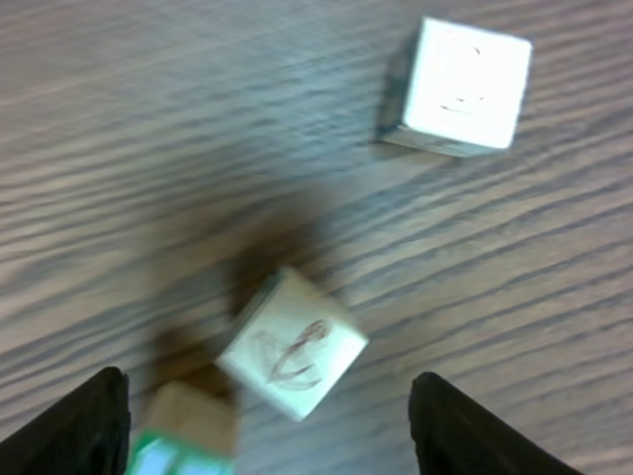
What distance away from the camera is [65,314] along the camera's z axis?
0.459ft

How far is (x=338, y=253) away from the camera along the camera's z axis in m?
0.148

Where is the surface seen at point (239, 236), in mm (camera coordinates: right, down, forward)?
(-26, 0, 144)

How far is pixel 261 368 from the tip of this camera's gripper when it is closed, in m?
0.025

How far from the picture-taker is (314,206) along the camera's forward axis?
0.146m

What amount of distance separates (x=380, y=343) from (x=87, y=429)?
0.340 ft

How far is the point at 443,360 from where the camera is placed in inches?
6.14

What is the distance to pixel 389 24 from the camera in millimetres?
142

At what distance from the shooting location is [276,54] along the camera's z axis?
13.9 cm

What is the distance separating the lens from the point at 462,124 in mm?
116

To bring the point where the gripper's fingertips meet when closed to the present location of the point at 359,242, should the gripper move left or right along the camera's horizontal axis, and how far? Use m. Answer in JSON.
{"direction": "right", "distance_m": 0.023}

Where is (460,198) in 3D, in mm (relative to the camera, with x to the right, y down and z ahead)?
(49, -13, 151)

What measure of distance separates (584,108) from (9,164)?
7.66 inches

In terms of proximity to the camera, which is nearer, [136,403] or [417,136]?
[417,136]

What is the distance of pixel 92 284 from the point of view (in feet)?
0.459

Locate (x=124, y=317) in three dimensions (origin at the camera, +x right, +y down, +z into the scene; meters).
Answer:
(-0.066, 0.028, 0.142)

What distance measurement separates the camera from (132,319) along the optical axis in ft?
0.468

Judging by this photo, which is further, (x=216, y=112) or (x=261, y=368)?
(x=216, y=112)

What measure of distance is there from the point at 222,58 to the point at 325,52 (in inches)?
1.34

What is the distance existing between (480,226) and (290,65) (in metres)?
0.085

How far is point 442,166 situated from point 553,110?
42mm

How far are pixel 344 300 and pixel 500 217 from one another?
0.061 meters

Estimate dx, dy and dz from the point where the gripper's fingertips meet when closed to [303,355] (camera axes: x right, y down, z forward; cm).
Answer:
(0.5, -0.2, 2.5)

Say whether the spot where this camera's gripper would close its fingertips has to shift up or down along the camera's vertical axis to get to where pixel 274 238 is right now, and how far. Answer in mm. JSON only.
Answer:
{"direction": "up", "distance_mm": 34}

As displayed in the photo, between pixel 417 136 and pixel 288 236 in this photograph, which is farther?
pixel 288 236
